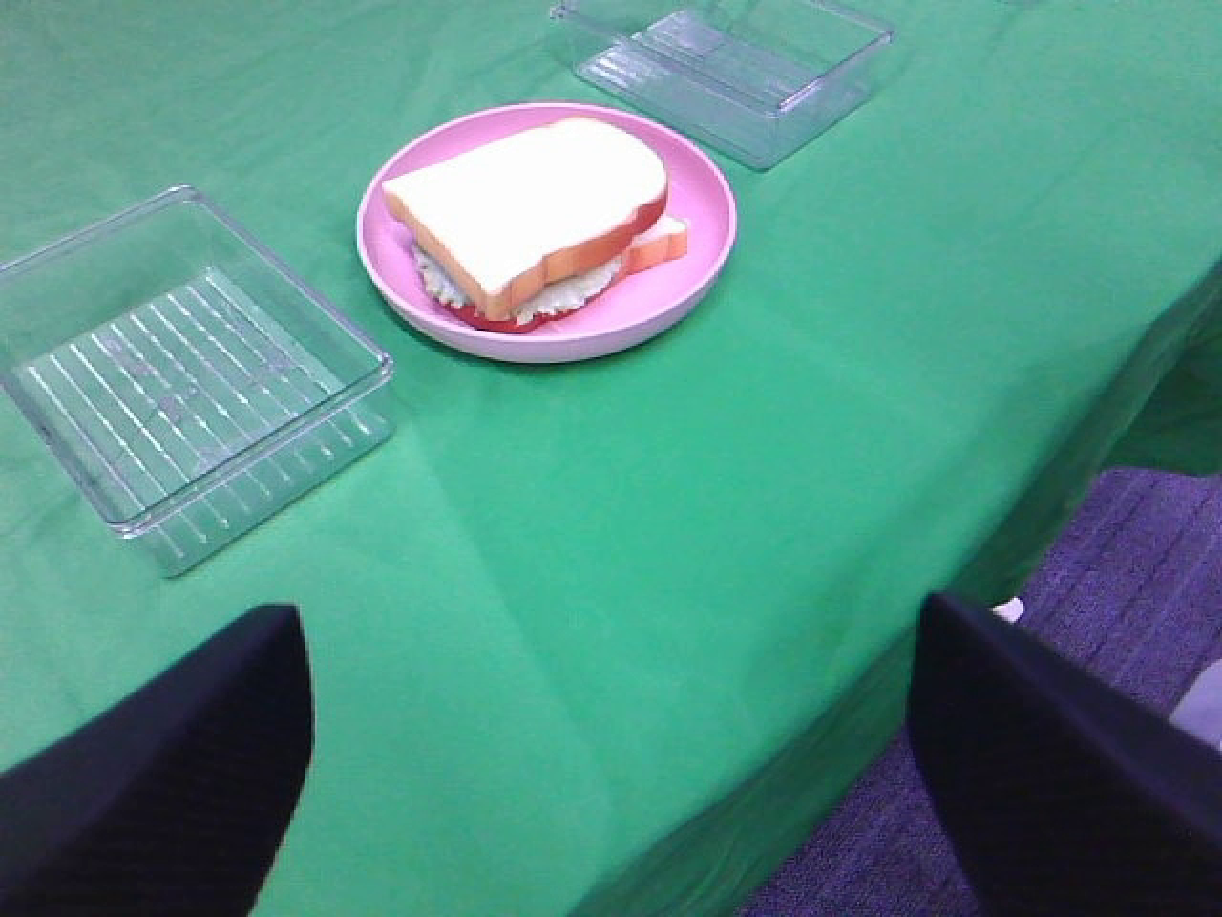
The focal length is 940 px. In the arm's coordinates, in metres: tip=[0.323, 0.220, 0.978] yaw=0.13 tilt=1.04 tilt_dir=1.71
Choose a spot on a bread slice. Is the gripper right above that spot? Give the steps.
Bread slice: at (531, 209)
Spot straight below the gripper: below the image
Gap right in the image: about -0.038 m
Gap up in the image: about 0.345 m
Image right, in the arm's axes = (cos(yaw), sin(yaw)) = (cos(0.13), sin(0.13)) = (0.992, 0.130)
Image up, in the arm's axes = (-sin(yaw), cos(yaw)) = (-0.130, 0.992)
Move = gap right * image right + gap up * image up = -0.038 * (0.992, 0.130) + 0.345 * (-0.130, 0.992) = (-0.083, 0.337) m
Target = tip + move = (0.323, 0.220) + (-0.083, 0.337) = (0.240, 0.557) m
Length of the move = sqrt((-0.083)^2 + 0.337^2) = 0.347 m
Lined up (within 0.02 m)? 0.347 >= 0.02, so no
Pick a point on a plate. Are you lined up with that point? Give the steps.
Plate: at (655, 297)
Spot straight below the gripper: below the image
Gap right in the image: about 0.029 m
Gap up in the image: about 0.325 m
Image right, in the arm's axes = (cos(yaw), sin(yaw)) = (cos(0.13), sin(0.13)) = (0.992, 0.130)
Image up, in the arm's axes = (-sin(yaw), cos(yaw)) = (-0.130, 0.992)
Move = gap right * image right + gap up * image up = 0.029 * (0.992, 0.130) + 0.325 * (-0.130, 0.992) = (-0.013, 0.326) m
Target = tip + move = (0.323, 0.220) + (-0.013, 0.326) = (0.310, 0.546) m
Length of the move = sqrt((-0.013)^2 + 0.326^2) = 0.326 m
Lined up (within 0.02 m)? 0.326 >= 0.02, so no
